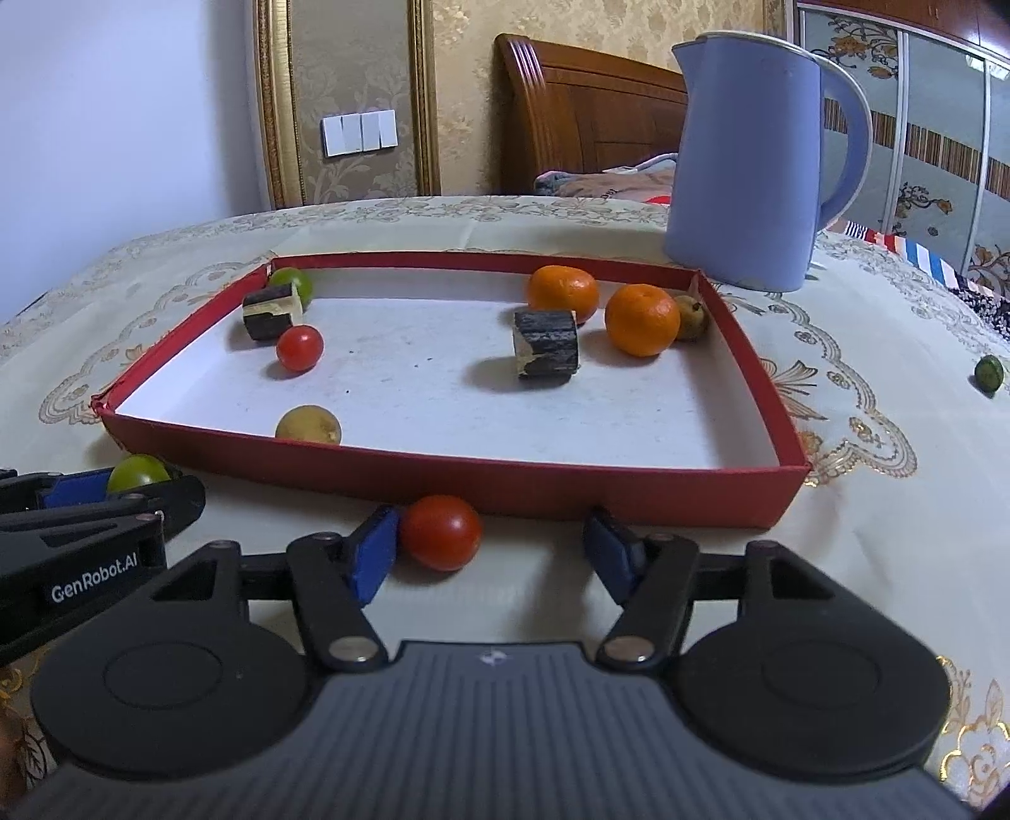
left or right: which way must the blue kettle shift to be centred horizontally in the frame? left
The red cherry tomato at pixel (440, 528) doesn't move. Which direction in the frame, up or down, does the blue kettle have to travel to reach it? down
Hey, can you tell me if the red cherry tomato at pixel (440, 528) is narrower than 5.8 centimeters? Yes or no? yes
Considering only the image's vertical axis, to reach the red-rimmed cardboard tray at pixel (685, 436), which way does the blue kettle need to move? down
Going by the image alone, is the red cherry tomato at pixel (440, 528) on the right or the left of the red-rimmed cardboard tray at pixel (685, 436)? left
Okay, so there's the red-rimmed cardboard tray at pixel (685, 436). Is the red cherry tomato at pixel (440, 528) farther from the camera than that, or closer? closer
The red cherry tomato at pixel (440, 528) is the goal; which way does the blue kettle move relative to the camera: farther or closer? closer
